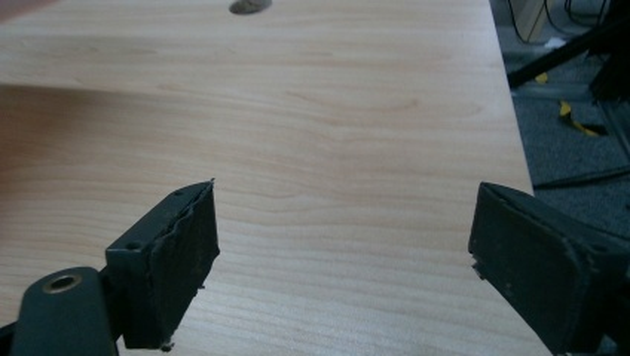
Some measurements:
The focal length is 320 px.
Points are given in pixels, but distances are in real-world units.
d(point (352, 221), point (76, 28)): 41.7cm
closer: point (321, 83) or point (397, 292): point (397, 292)
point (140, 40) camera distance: 34.4cm
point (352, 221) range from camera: 17.5cm
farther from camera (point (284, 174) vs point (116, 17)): point (116, 17)
